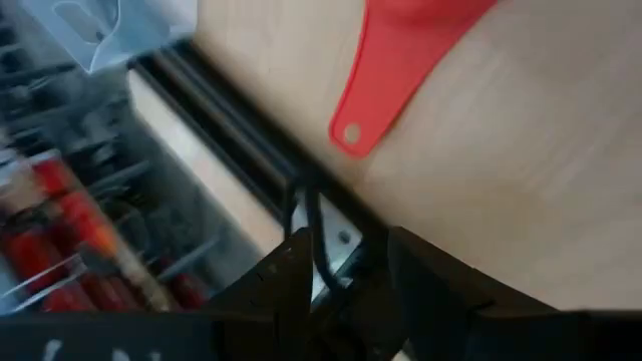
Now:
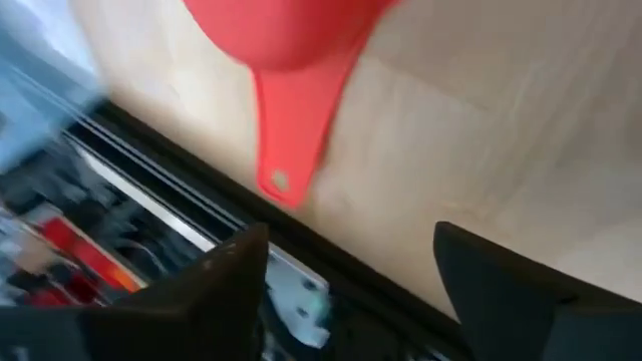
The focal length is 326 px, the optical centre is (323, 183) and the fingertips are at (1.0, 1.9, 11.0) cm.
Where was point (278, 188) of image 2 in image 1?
[347, 139]
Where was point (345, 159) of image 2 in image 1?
[409, 131]
